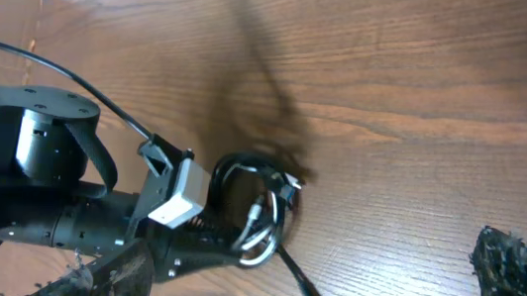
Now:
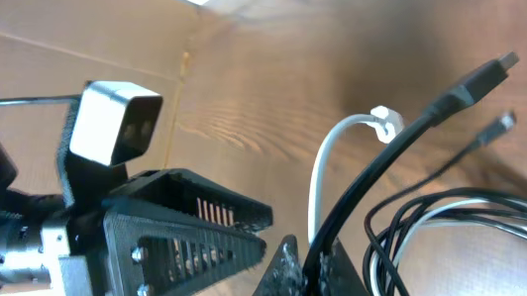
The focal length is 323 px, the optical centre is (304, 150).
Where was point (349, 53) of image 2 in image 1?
[198, 35]
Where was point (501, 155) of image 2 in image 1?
[297, 97]
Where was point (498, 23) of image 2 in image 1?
[293, 10]
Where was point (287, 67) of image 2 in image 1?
[146, 49]
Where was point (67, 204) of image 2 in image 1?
moved
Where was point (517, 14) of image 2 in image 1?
[302, 5]
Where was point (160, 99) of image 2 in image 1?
moved
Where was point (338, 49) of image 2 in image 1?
[189, 32]
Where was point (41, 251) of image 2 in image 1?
out of view
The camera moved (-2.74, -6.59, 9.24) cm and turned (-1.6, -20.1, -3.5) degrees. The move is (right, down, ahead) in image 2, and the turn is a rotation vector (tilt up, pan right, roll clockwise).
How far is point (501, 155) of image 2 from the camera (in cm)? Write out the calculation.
In image 1: (297, 97)
Lens distortion: small
With the camera's turn undone = (297, 97) rotated by (1.6, 20.1, 3.5) degrees = (418, 88)
Shift in x = 418 - 501 = -83 px
Pixels from centre = 418 - 304 = 114 px
Depth = (focal length * move right - pixels from centre * move ahead) / shift = (323 * (-2.74) - 114 * 9.24) / (-83) = (-885.02 - 1053.36) / (-83) = -1938.38 / (-83) = 23.4 cm
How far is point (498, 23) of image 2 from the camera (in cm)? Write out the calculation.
In image 1: (293, 10)
Lens distortion: small
With the camera's turn undone = (293, 10) rotated by (1.6, 20.1, 3.5) degrees = (420, -6)
Shift in x = 420 - 498 = -78 px
Pixels from centre = 420 - 304 = 116 px
Depth = (focal length * move right - pixels from centre * move ahead) / shift = (323 * (-2.74) - 116 * 9.24) / (-78) = (-885.02 - 1071.84) / (-78) = -1956.86 / (-78) = 25.1 cm
